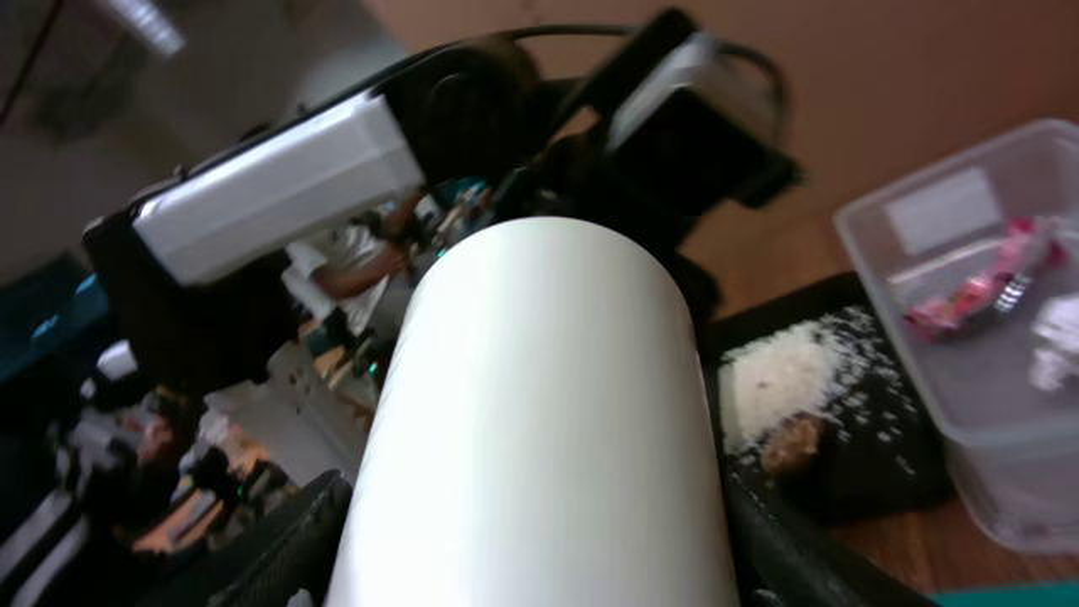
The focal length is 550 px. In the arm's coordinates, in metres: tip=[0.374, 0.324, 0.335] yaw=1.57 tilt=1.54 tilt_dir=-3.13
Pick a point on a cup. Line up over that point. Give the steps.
Cup: at (548, 388)
Spot straight below the gripper: (533, 501)
Offset right in the picture ≈ 0.015 m
Offset up in the picture ≈ -0.001 m
Picture right, in the arm's axes = (cos(yaw), sin(yaw)) = (cos(1.57), sin(1.57)) = (0.001, 1.000)
Picture up, in the arm's axes = (-sin(yaw), cos(yaw)) = (-1.000, 0.001)
Move = offset right * picture right + offset up * picture up = 0.015 * (0.001, 1.000) + (-0.001) * (-1.000, 0.001) = (0.001, 0.015) m
Target = tip + move = (0.374, 0.324) + (0.001, 0.015) = (0.375, 0.339) m
Length of the move = sqrt(0.001^2 + 0.015^2) = 0.015 m
Lined up already (within 0.02 m)? 0.015 < 0.02, so yes
